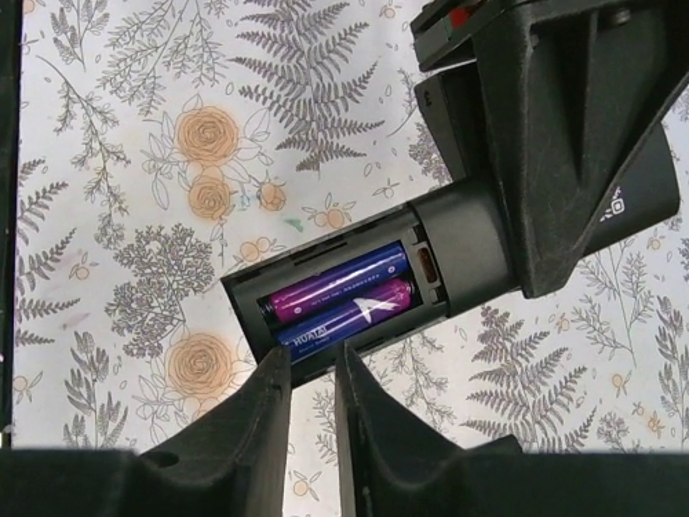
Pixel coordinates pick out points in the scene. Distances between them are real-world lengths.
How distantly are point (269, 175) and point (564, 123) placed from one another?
0.22m

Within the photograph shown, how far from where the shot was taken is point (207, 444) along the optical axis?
7.9cm

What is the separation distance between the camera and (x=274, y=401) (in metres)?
0.10

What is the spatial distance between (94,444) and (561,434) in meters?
0.30

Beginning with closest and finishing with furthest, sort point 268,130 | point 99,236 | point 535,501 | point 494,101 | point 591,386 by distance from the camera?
1. point 535,501
2. point 494,101
3. point 99,236
4. point 268,130
5. point 591,386

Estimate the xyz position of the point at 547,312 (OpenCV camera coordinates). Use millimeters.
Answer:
(142, 38, 384)

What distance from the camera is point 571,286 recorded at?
0.39 m

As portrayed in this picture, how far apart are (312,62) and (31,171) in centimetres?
19.4

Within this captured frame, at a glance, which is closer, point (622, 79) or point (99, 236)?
point (622, 79)

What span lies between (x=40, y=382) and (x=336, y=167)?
0.743ft

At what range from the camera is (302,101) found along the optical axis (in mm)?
368

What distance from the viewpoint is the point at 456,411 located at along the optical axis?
357mm

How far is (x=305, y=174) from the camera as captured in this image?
1.182 feet

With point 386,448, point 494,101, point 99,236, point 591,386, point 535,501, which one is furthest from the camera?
point 591,386

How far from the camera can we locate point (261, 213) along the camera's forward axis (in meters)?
0.35

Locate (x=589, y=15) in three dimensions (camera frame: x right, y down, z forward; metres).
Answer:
(0.063, -0.062, 0.145)

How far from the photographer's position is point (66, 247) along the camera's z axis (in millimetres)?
319

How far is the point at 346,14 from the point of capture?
0.39 m

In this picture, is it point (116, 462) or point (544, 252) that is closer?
point (116, 462)

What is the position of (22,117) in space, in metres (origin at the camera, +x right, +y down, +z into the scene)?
(-0.197, -0.086, 0.325)

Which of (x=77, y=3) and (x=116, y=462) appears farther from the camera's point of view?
(x=77, y=3)

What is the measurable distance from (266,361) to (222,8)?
1.022 feet

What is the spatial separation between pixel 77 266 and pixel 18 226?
4.2 cm
